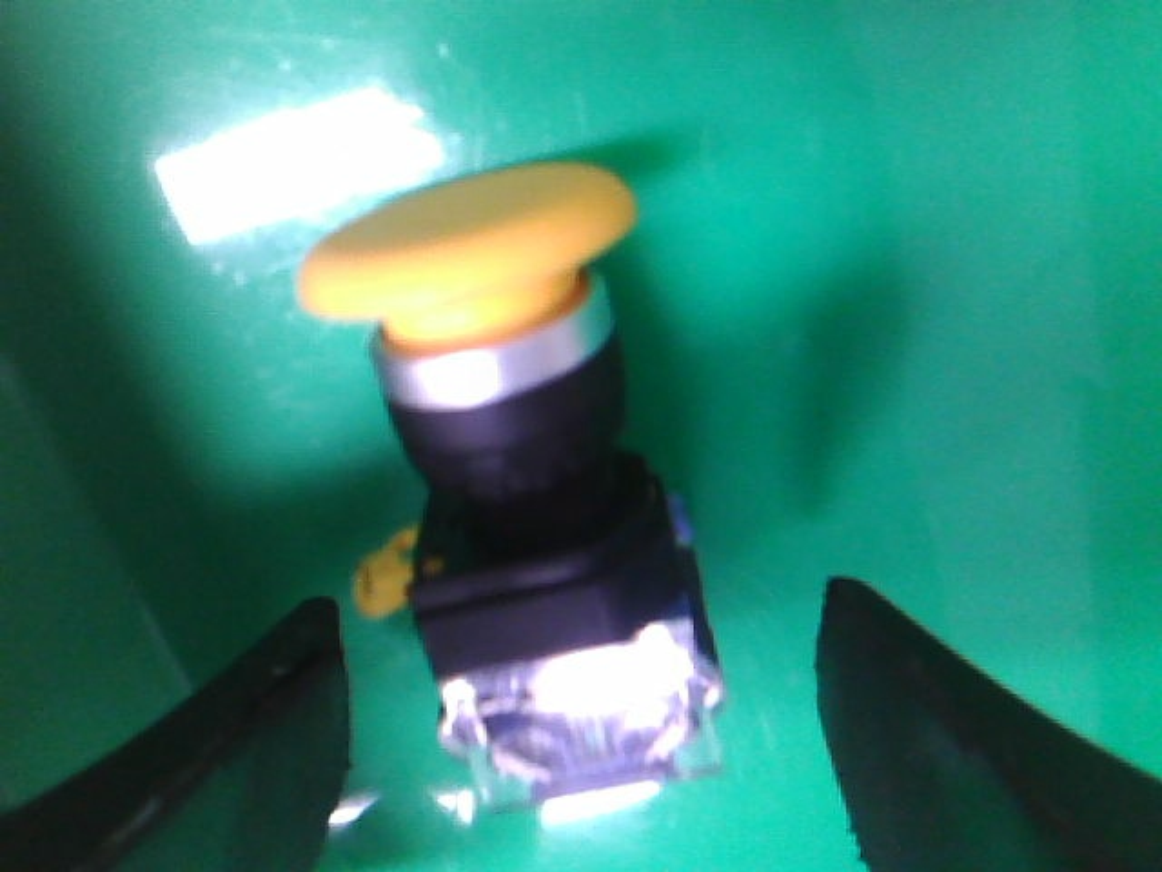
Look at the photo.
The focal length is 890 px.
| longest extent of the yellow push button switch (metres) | 0.038 |
